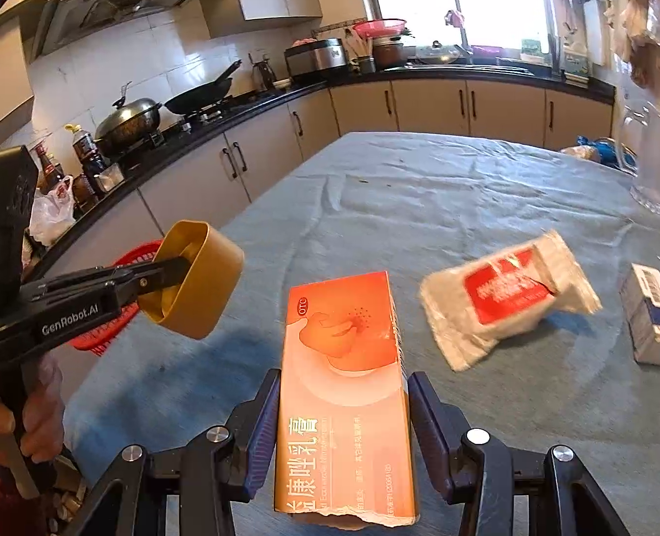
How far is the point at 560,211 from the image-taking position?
27.0cm

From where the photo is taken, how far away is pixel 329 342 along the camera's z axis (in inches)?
4.52

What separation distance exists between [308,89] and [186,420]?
1513 mm

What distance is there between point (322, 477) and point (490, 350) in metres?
0.148

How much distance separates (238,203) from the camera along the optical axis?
113.2cm

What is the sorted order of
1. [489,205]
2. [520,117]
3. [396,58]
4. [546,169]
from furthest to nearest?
[396,58]
[520,117]
[546,169]
[489,205]

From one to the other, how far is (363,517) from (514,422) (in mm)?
121

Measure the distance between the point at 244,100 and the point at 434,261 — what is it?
5.189 ft

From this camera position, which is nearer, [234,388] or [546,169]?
[234,388]

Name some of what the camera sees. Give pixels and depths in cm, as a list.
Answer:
- orange box (345, 402): 9.6 cm

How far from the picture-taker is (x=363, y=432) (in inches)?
3.40

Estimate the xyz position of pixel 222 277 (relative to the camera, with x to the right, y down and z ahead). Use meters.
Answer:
(-0.057, 0.004, 0.151)

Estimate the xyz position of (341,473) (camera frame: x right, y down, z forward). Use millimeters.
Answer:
(3, 63, 77)

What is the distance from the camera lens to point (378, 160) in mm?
449

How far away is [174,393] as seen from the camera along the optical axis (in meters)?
0.199

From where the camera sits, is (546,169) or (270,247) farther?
(546,169)

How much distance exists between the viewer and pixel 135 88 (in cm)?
102.9

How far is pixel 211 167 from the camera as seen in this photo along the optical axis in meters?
0.980
